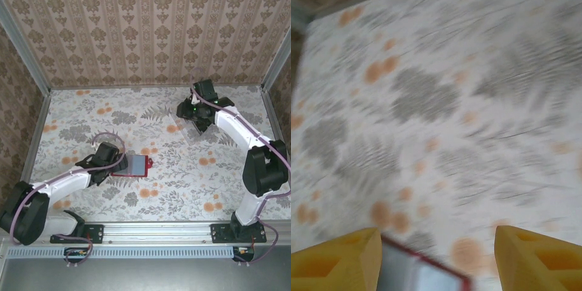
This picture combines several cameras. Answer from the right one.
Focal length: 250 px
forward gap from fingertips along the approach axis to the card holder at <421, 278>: 14 centimeters
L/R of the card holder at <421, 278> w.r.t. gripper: Left
